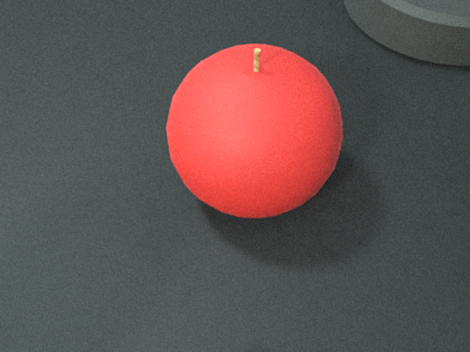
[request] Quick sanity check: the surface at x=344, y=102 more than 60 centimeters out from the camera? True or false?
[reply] False
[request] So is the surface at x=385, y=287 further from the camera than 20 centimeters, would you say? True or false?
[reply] True
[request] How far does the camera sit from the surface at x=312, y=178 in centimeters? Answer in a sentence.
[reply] In camera coordinates, the surface at x=312, y=178 has a depth of 24.2 centimeters.
